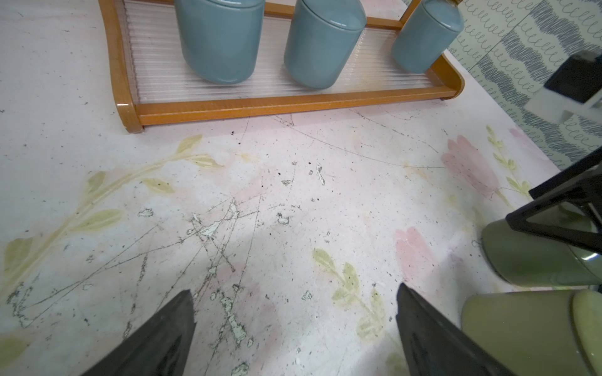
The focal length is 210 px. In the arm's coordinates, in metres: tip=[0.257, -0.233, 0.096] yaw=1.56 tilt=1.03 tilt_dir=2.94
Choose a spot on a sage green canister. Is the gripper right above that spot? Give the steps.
Sage green canister: at (218, 25)
Spot straight below the gripper: (265, 308)
Error right in the image ≈ -0.066 m
Error up in the image ≈ 0.185 m
Image right, in the arm's axes = (cos(yaw), sin(yaw)) = (cos(1.56), sin(1.56)) = (0.011, 1.000)
Image up, in the arm's axes = (-sin(yaw), cos(yaw)) = (-1.000, 0.011)
Move = error right × image right + error up × image up = -0.066 × (0.011, 1.000) + 0.185 × (-1.000, 0.011) = (-0.186, -0.064) m
New position = tip + move = (0.257, -0.233) + (-0.186, -0.064) = (0.071, -0.297) m
Distance to move = √((-0.186)² + (-0.064)²) = 0.197 m
Lined up (within 0.02 m)? 0.197 ≥ 0.02, so no
